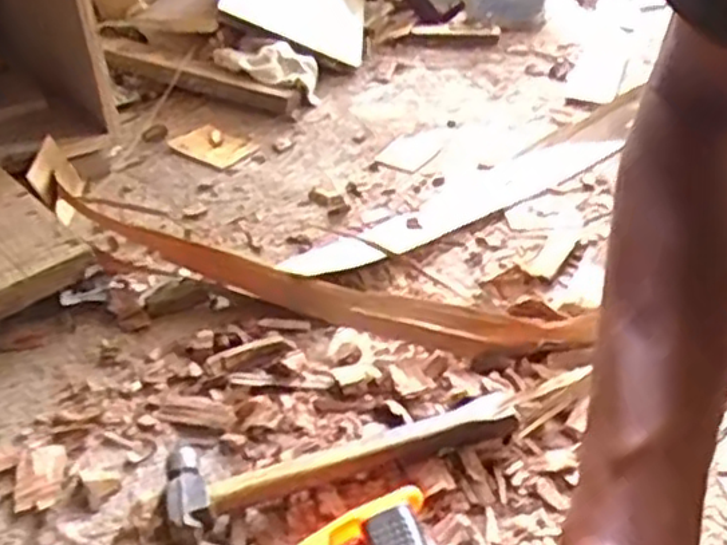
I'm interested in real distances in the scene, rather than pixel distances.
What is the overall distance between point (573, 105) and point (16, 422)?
742mm

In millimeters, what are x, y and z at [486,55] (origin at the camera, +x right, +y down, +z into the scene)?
(177, -312, 1196)

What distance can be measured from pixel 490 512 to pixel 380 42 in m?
0.843

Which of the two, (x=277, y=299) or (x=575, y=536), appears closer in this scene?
(x=575, y=536)

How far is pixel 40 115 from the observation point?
3.481 feet

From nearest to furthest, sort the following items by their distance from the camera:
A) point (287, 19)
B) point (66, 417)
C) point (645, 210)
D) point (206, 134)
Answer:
1. point (645, 210)
2. point (66, 417)
3. point (206, 134)
4. point (287, 19)

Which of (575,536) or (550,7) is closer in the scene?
(575,536)

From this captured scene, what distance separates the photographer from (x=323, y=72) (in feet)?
3.759

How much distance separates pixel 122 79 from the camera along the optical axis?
1.076 metres

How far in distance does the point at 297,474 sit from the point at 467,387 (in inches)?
6.04

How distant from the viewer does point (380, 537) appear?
52.5 cm

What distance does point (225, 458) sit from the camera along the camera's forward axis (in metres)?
0.614

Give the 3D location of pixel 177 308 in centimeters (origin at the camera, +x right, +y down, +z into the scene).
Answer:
(-16.6, 3.2, 75.7)

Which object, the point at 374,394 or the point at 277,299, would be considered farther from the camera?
the point at 277,299

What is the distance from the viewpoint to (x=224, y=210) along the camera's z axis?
889 mm

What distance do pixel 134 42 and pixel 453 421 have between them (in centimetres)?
76.1

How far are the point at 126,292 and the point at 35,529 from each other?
249mm

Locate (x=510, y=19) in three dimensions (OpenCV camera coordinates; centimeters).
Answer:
(22.8, -39.2, 128.2)

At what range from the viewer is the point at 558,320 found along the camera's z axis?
2.273ft

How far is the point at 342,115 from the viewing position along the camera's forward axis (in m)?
1.071

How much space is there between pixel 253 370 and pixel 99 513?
6.17 inches

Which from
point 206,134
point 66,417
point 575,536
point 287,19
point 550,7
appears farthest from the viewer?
point 550,7

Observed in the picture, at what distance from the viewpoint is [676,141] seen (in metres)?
0.400
